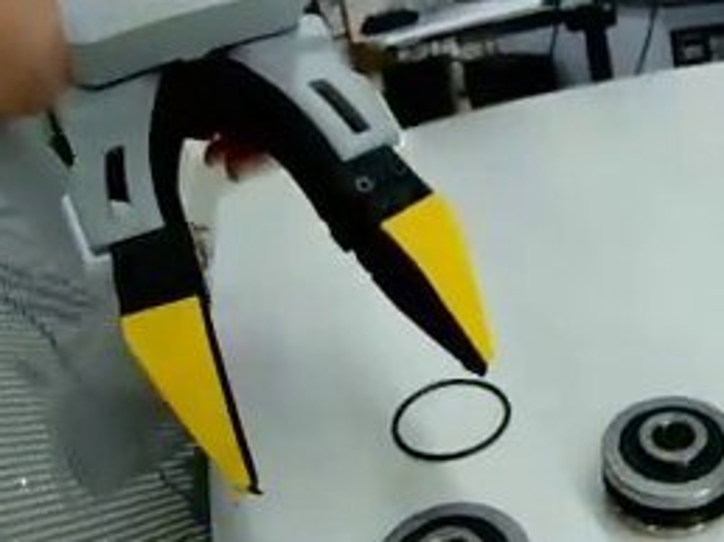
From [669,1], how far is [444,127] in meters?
1.591

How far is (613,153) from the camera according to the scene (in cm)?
40.5

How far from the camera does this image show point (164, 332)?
0.451ft

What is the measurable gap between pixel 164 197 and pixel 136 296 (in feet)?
0.105

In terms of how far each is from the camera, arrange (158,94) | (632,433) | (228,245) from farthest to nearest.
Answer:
(228,245)
(158,94)
(632,433)

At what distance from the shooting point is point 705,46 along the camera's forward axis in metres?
1.692

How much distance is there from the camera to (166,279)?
0.470 ft

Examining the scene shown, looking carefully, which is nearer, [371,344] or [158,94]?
[158,94]

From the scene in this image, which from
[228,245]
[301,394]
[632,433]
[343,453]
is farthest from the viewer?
[228,245]

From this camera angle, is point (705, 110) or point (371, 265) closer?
point (371, 265)

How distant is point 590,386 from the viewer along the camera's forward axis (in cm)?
19.8

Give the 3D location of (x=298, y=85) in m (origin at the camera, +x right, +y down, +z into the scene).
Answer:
(-0.021, -0.056, 0.176)

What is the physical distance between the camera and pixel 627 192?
33.8 centimetres

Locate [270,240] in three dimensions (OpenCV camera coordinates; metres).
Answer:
(-0.065, -0.022, 0.420)

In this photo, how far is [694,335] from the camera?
20.4cm

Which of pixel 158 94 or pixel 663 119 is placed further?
pixel 663 119

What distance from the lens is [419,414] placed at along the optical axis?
0.213m

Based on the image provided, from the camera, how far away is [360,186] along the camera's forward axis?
161 mm

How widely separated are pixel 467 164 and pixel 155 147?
12.78 inches

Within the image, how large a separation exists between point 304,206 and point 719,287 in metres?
0.321

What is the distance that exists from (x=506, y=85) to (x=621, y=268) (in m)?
2.137

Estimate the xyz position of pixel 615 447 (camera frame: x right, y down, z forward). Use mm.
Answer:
(69, 49, 147)

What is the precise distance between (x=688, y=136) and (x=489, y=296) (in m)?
0.266
